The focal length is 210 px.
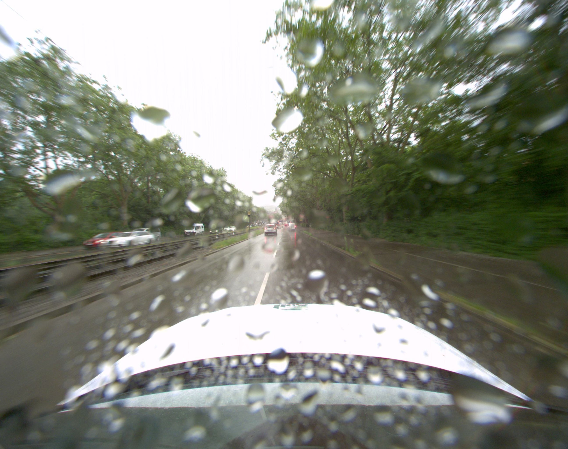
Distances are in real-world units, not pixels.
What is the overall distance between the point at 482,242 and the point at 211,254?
38.7ft

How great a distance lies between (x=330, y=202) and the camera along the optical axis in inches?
1664

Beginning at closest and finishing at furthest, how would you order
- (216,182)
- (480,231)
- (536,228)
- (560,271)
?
(560,271)
(536,228)
(480,231)
(216,182)

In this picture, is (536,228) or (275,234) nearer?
(536,228)

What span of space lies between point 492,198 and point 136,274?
44.1 ft

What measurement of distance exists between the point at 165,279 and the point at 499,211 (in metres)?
11.4

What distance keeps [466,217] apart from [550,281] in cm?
499

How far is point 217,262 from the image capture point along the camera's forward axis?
8624 mm

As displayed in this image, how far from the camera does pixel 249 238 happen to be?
23320 millimetres

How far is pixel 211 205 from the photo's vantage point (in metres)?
67.5

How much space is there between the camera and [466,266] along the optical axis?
6174mm

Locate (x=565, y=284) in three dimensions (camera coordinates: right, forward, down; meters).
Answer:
(5.59, 4.28, 1.21)

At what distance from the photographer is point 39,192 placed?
2715 centimetres

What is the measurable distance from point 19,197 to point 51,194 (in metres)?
2.41

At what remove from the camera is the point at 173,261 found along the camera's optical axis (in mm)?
8818

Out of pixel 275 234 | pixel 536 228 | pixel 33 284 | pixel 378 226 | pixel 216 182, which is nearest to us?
pixel 33 284

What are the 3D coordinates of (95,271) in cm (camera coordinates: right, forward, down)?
(-685, 756, 169)

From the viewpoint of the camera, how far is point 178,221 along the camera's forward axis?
46902 millimetres

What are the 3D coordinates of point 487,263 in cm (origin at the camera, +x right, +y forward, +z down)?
(603, 643, 120)

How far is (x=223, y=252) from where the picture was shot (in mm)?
11991

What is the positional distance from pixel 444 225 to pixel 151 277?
12080mm

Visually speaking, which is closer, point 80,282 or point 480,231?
point 80,282

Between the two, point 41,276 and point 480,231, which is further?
point 480,231
